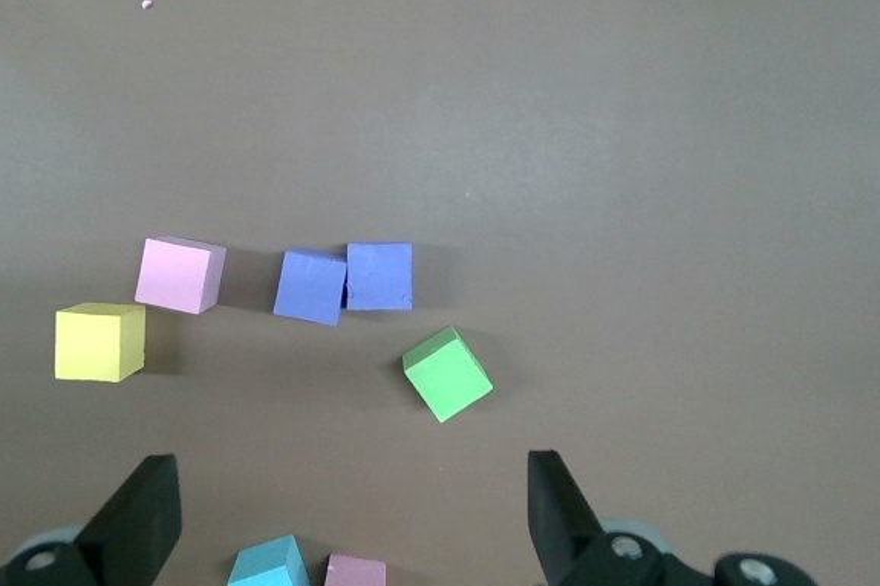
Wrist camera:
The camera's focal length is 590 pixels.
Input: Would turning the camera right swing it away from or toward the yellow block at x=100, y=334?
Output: away from
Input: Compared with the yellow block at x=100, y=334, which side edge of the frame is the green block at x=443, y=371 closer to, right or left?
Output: right
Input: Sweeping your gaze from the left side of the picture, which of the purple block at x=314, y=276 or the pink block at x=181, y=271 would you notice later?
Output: the purple block
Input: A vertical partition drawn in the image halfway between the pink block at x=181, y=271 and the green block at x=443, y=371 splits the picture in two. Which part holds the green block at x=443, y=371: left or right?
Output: right
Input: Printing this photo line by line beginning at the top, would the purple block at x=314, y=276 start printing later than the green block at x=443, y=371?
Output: no
